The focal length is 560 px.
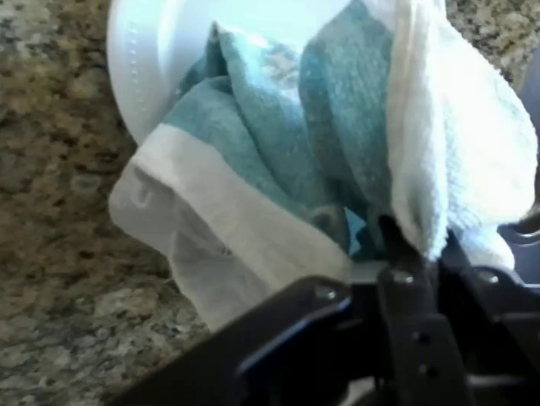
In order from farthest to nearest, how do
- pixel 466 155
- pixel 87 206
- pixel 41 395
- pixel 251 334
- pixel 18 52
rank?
pixel 41 395
pixel 87 206
pixel 18 52
pixel 466 155
pixel 251 334

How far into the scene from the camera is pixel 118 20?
26.3 cm

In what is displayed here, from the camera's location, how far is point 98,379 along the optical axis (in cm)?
36.7

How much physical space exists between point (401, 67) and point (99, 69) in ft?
0.606

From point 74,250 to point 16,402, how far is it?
0.111 m

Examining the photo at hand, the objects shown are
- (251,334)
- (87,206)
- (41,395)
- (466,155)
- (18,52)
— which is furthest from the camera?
(41,395)

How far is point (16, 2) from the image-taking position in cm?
25.6

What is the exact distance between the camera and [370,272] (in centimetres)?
14.3

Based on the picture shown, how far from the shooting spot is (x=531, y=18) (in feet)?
1.140

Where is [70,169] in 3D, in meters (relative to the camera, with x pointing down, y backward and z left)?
(-0.018, -0.299, 0.104)

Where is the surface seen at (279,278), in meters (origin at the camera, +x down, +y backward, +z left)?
(0.021, -0.157, -0.003)

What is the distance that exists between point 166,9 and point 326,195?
160 millimetres

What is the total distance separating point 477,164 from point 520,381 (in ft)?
0.220

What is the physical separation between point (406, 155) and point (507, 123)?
0.123ft

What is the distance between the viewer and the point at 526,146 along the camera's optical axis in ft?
0.503

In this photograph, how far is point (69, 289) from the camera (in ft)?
1.087

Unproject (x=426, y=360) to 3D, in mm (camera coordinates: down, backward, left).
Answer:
(26, -91, -26)

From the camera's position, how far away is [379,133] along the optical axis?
0.478ft

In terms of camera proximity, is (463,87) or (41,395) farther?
(41,395)

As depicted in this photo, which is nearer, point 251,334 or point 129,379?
point 251,334

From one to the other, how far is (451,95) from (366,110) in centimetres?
2.3

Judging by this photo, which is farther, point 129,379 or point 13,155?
point 129,379

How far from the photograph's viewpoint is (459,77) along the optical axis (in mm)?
150
